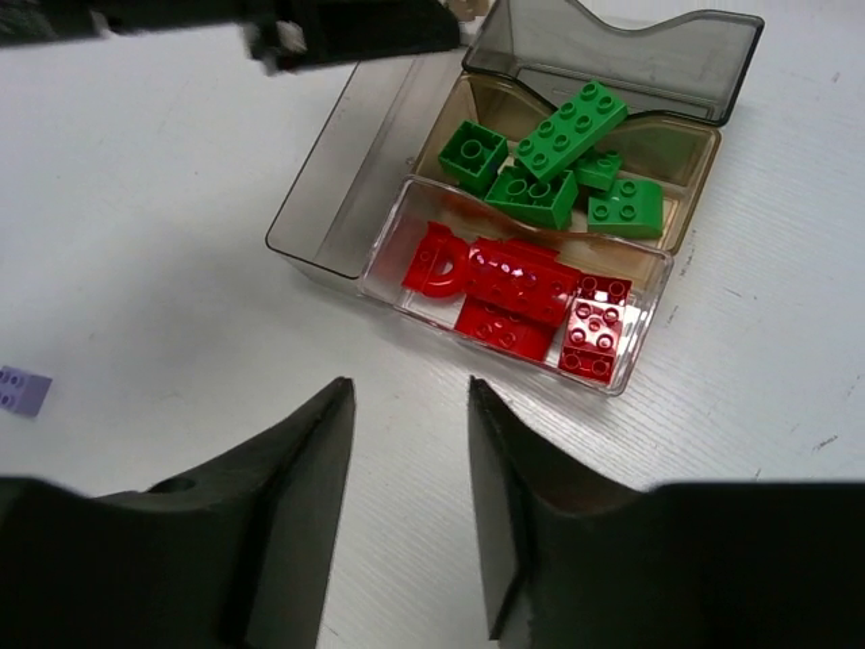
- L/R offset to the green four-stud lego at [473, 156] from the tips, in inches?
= right 1.2
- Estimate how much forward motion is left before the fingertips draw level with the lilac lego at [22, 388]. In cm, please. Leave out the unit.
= 14.0
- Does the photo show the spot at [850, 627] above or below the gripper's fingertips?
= below
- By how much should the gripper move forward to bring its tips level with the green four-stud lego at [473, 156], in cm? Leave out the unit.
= 20.9
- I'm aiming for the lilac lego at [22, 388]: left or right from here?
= left
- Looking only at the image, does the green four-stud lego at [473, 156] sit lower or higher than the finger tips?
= higher
